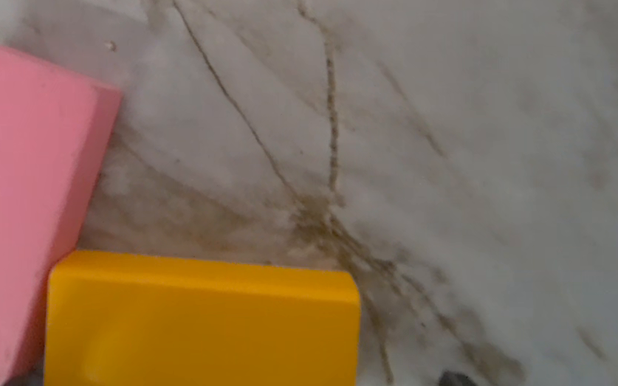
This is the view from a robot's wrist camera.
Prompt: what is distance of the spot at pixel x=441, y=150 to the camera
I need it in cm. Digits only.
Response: 10.9

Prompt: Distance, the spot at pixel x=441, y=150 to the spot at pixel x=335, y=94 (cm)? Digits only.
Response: 2.5

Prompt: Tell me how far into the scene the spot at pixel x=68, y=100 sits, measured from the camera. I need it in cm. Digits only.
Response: 8.7

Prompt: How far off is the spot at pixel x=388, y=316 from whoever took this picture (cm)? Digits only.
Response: 11.4

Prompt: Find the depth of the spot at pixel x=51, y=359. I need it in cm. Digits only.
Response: 9.5

